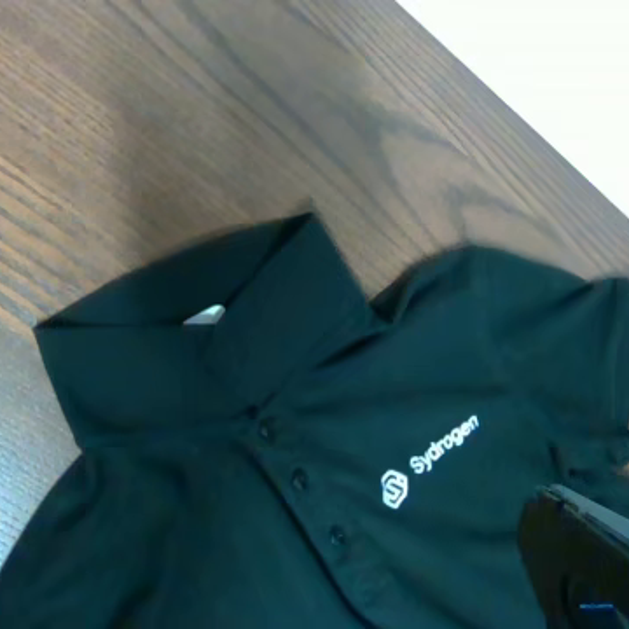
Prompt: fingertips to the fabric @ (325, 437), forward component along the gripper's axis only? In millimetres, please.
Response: 206 mm

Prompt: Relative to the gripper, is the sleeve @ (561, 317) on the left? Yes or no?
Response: no

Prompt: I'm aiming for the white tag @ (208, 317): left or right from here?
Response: left

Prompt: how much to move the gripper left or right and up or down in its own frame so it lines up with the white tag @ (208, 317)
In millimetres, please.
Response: left by 29 mm, down by 79 mm

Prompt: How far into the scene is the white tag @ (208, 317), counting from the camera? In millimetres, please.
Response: 342 mm

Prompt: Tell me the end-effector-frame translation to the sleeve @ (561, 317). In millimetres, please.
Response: right by 228 mm, down by 116 mm, forward by 311 mm

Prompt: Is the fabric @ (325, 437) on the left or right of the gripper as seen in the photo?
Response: right

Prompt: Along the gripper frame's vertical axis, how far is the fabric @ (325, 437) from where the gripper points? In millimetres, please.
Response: down by 145 mm

